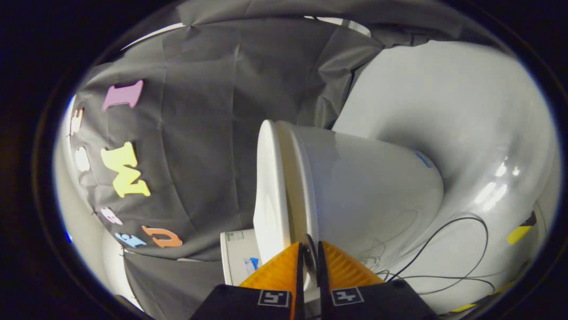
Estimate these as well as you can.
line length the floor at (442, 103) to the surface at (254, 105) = 84.8 centimeters
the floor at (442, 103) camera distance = 29.4 centimeters
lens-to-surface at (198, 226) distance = 107.0 centimeters
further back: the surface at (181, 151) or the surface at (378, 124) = the surface at (181, 151)
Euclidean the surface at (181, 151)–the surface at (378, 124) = 99.3 centimeters
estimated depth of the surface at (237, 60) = 68.3 centimeters
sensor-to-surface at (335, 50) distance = 63.5 centimeters
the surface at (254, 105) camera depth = 87.4 centimeters
